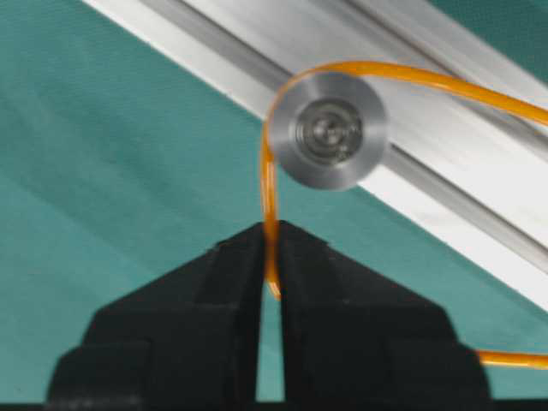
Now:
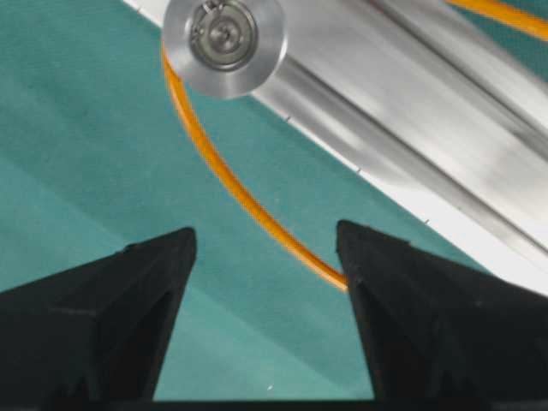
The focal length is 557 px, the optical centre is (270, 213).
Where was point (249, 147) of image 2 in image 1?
[329, 212]
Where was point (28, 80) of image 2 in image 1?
[110, 156]
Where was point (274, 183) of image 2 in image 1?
[354, 246]
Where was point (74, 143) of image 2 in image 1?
[155, 214]
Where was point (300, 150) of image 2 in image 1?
[381, 213]
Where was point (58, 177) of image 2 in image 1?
[139, 247]
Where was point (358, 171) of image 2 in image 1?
[448, 240]
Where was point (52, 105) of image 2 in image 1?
[134, 179]
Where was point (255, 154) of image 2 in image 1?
[335, 219]
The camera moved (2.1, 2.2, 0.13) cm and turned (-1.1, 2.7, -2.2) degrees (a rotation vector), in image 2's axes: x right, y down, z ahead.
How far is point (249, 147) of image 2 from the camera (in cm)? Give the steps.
Match in image 1: (329, 212)
Lens distortion: small
Without the rotation = (329, 212) rotated by (1.1, -2.7, 2.2) degrees = (303, 203)
Shift in y = 203 − 147 = 56 px
Pixels from centre = 203 − 213 = -10 px
Depth = (focal length × move down − pixels from centre × move ahead) ÷ shift = (557 × 2.2 − (-10) × 0.13) ÷ 56 = (1225.4 − (-1.3)) ÷ 56 = 1226.7 ÷ 56 = 21.9 cm
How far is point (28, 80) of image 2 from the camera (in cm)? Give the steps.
Match in image 1: (110, 156)
Lens distortion: small
Without the rotation = (110, 156) rotated by (1.1, -2.7, 2.2) degrees = (83, 138)
Shift in y = 138 − 80 = 58 px
Pixels from centre = 138 − 213 = -75 px
Depth = (focal length × move down − pixels from centre × move ahead) ÷ shift = (557 × 2.2 − (-75) × 0.13) ÷ 58 = (1225.4 − (-9.75)) ÷ 58 = 1235.15 ÷ 58 = 21.3 cm
